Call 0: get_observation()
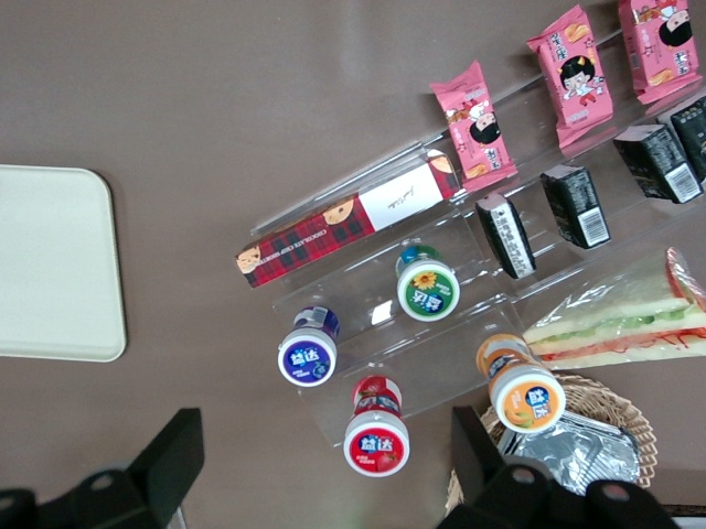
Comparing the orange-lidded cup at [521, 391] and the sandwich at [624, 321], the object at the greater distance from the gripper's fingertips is the sandwich.
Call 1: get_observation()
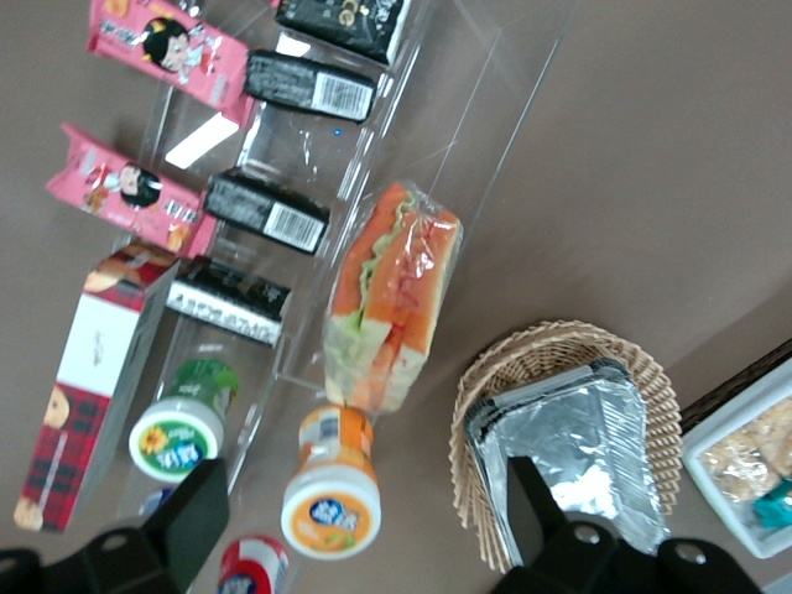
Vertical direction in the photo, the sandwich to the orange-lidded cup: down.
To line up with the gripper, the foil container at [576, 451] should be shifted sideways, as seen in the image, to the left.
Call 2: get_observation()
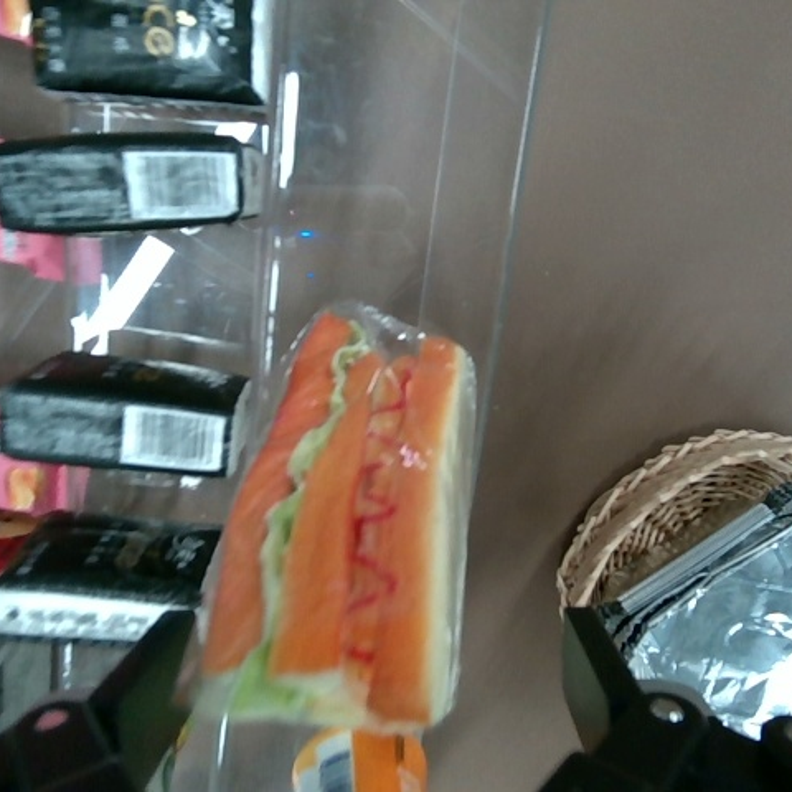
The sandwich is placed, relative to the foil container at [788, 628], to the left in this shot.
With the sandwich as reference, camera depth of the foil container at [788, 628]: farther.
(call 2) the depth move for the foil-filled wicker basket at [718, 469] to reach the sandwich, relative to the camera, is closer
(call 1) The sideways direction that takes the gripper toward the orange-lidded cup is left.
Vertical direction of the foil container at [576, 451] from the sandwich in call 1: down
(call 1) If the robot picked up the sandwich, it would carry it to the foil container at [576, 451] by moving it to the right in the frame.
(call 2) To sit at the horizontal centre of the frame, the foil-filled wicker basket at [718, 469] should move left.
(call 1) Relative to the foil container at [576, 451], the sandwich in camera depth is closer.
